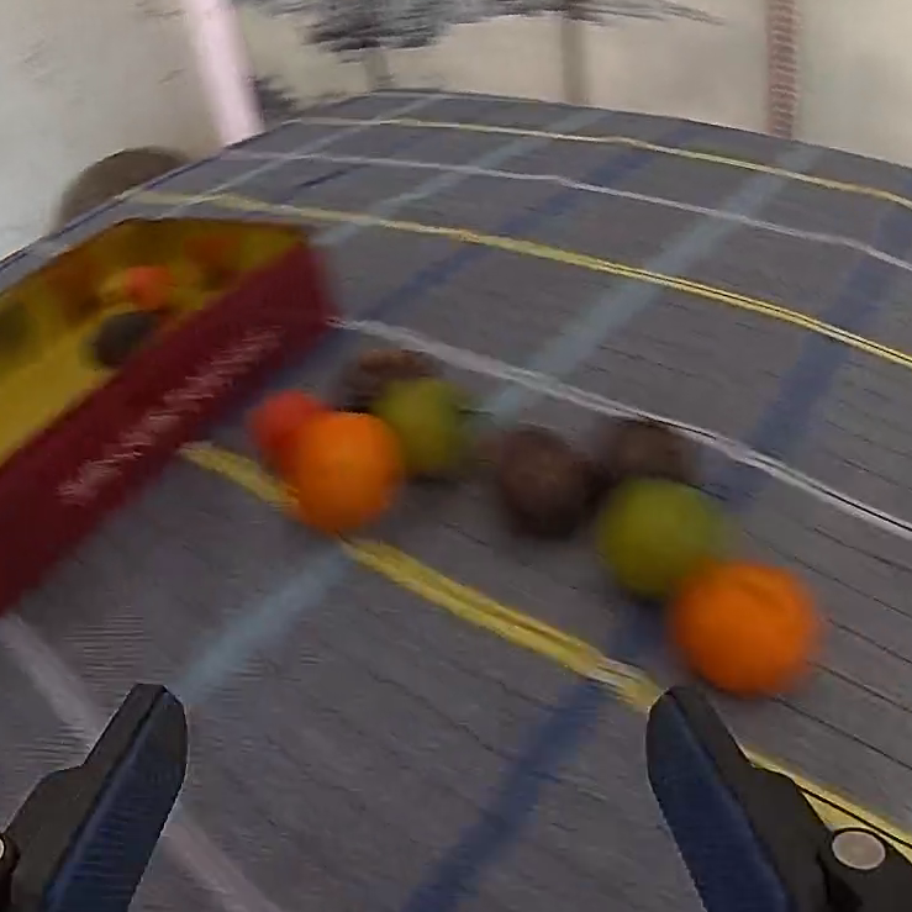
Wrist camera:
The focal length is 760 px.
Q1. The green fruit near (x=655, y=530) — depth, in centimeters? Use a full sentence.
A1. From the lens, the green fruit near (x=655, y=530) is about 20.5 centimeters away.

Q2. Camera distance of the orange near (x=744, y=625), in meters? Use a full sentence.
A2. In this image, the depth of the orange near (x=744, y=625) is roughly 0.179 meters.

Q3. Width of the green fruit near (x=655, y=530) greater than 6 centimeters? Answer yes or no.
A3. No.

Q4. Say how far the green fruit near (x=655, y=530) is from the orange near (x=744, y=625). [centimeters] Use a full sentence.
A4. The real-world distance between the green fruit near (x=655, y=530) and the orange near (x=744, y=625) is approximately 3.9 centimeters.

